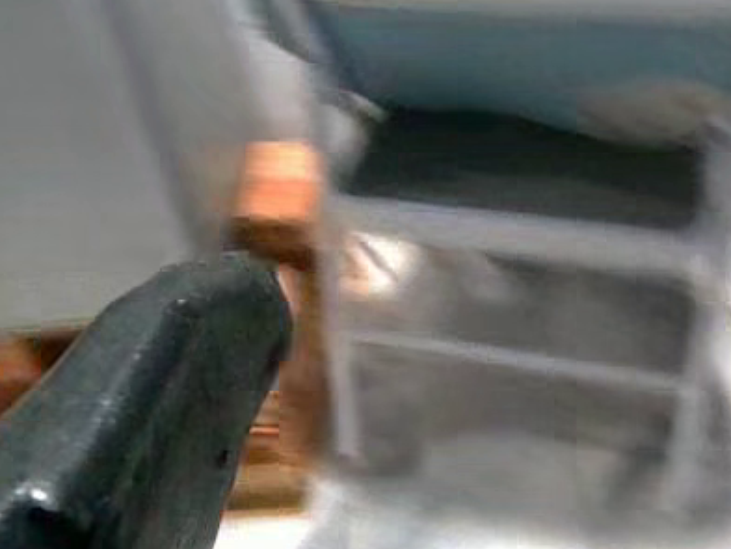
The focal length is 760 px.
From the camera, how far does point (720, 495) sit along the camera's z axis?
2.888 ft

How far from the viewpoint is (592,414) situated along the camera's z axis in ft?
3.238

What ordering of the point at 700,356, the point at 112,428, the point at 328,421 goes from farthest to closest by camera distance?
the point at 328,421, the point at 700,356, the point at 112,428

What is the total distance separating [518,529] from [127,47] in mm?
666

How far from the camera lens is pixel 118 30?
0.607 meters

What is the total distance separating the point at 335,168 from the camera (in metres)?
0.801

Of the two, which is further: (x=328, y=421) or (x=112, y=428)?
(x=328, y=421)

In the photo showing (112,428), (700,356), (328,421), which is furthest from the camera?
(328,421)

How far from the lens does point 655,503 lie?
0.886 meters

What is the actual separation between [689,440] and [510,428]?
0.240 m

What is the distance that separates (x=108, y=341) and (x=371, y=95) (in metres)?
0.767

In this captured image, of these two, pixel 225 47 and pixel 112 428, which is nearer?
pixel 112 428

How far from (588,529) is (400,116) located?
0.531 m

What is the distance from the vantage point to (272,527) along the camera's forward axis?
93.3 cm

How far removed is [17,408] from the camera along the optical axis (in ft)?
0.224

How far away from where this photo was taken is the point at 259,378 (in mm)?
96

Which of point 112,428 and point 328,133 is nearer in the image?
point 112,428

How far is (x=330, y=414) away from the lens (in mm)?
1026

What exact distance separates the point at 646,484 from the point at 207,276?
3.062 feet

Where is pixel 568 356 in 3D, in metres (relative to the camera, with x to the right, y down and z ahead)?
(0.288, 0.118, 1.057)

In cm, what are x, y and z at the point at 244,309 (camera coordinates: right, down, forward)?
(-1.4, 0.4, 9.0)

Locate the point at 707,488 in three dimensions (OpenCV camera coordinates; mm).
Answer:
(417, 264, 890)
